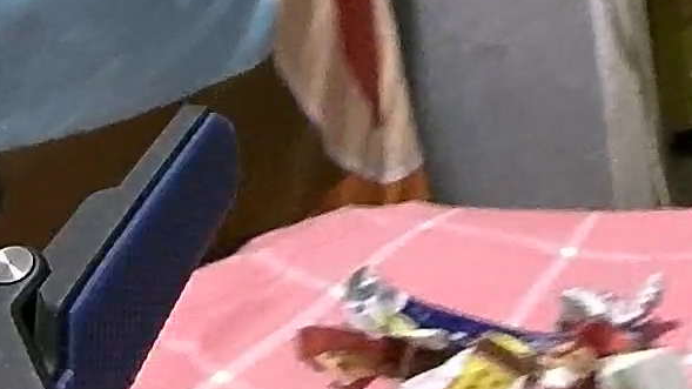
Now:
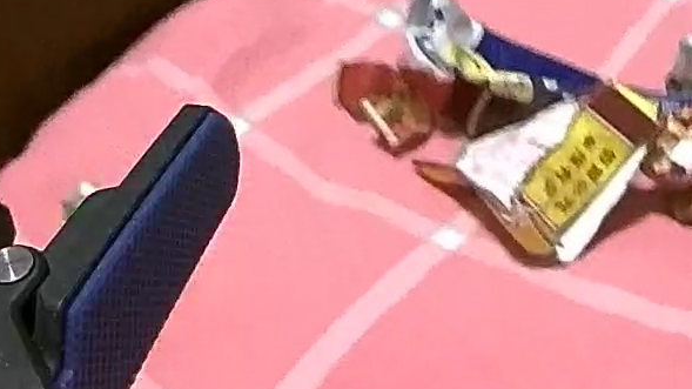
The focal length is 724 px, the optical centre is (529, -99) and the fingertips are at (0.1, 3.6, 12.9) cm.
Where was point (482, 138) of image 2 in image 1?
[413, 377]
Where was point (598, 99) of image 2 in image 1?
[480, 346]
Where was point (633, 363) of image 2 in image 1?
out of view
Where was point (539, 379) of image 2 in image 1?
out of view
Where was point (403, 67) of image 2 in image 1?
[347, 330]
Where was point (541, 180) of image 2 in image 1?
out of view
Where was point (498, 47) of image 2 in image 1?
[420, 310]
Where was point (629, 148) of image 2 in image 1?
[512, 377]
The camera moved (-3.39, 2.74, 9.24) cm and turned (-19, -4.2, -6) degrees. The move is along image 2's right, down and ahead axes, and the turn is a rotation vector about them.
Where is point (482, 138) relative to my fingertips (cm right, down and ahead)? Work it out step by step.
Match in image 1: (413, 377)
Lens distortion: too large to triangulate
Estimated depth ≈ 26.8 cm
Right of the camera ≈ -1.8 cm
Down from the camera ≈ 9.1 cm
Offset = (right, down, depth) − fingertips = (-1.8, 9.1, 26.8) − (0.1, 3.6, 12.9) = (-1.9, 5.5, 13.9) cm
If I closed now, would that point be between the fingertips? no
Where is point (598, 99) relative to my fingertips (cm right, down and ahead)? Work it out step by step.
Match in image 1: (480, 346)
Lens distortion: too large to triangulate
Estimated depth ≈ 21.1 cm
Right of the camera ≈ 2.1 cm
Down from the camera ≈ 5.9 cm
Offset = (right, down, depth) − fingertips = (2.1, 5.9, 21.1) − (0.1, 3.6, 12.9) = (2.0, 2.3, 8.2) cm
If I closed now, would that point be between the fingertips? no
